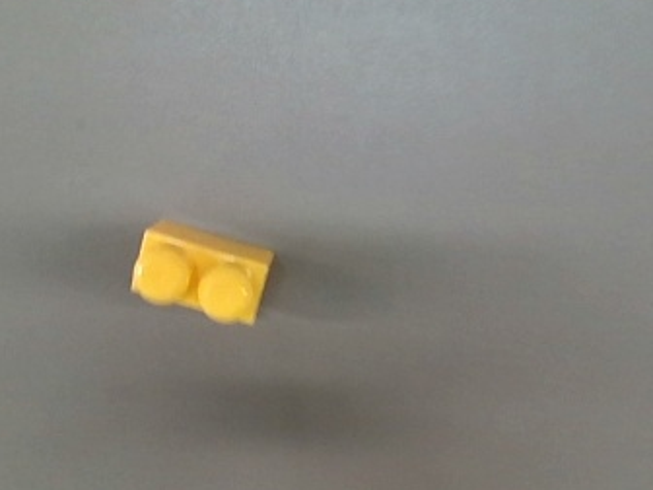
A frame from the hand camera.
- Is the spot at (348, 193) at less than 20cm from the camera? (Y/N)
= N.
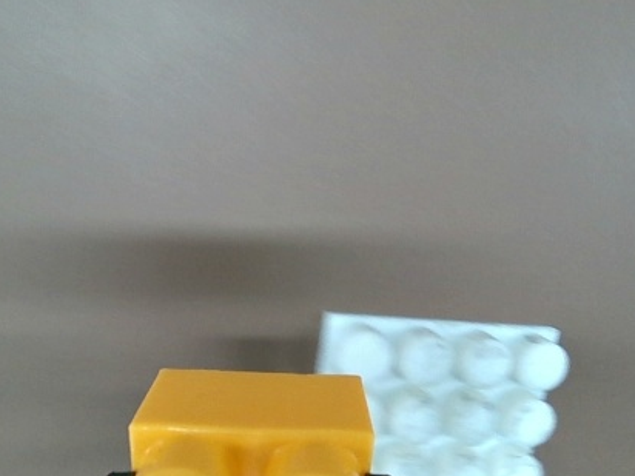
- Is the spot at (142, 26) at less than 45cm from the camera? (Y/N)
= Y.
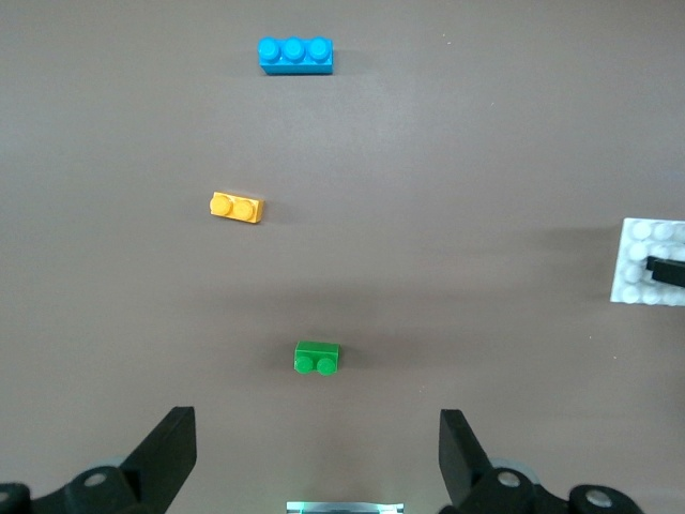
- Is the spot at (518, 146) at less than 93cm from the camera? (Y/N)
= Y.
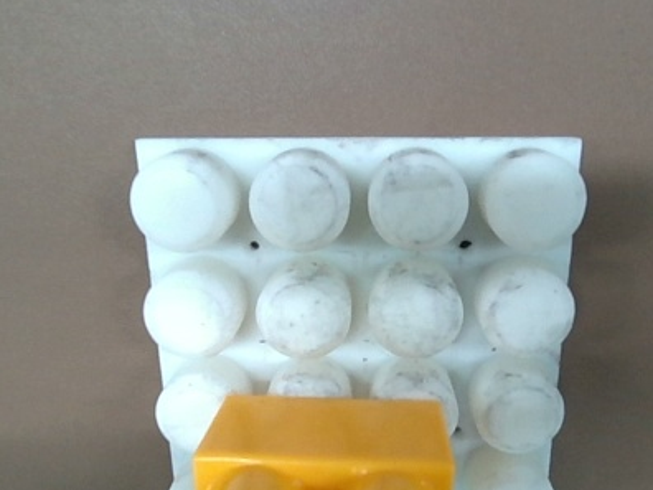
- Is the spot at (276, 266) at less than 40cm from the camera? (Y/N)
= Y.
